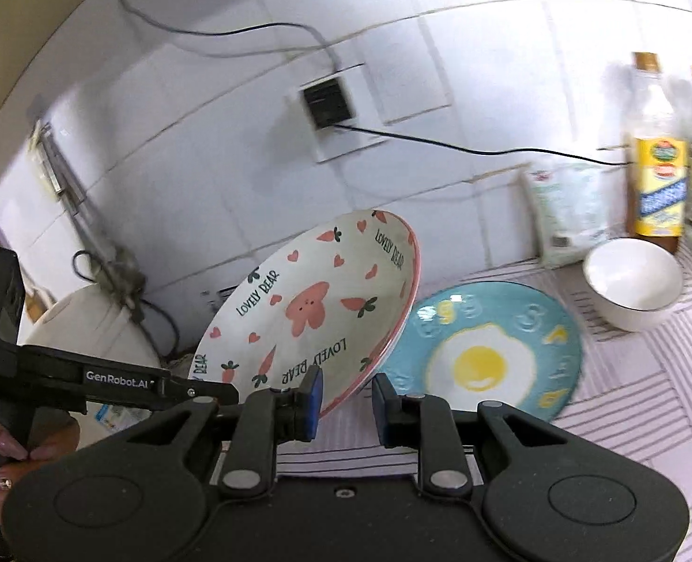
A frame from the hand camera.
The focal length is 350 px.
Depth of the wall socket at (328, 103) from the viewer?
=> It's roughly 0.351m from the lens.
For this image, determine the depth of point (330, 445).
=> Somewhere near 0.300m.
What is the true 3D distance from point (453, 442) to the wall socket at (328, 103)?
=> roughly 0.368m
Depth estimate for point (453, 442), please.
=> I'd say 0.068m.
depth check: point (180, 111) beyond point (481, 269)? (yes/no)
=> No.
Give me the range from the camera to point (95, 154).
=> Around 0.391m.
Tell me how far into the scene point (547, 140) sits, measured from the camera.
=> Around 0.343m.
